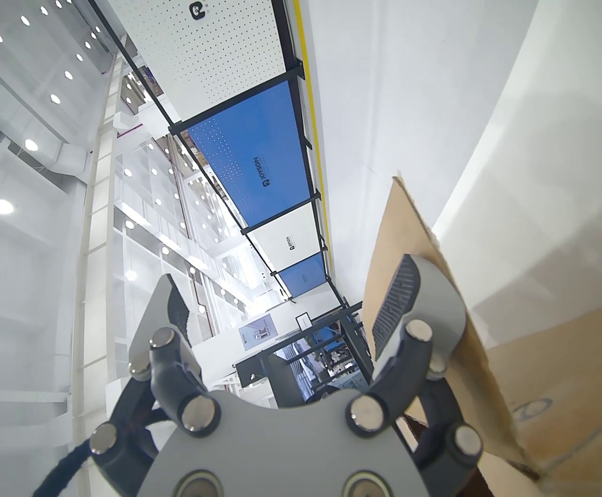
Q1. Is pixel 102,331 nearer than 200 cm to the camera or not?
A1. no

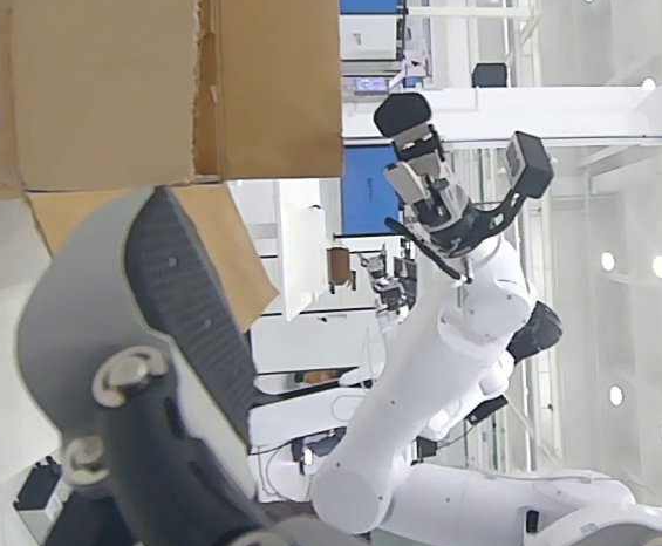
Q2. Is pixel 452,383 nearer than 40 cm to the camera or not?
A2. no

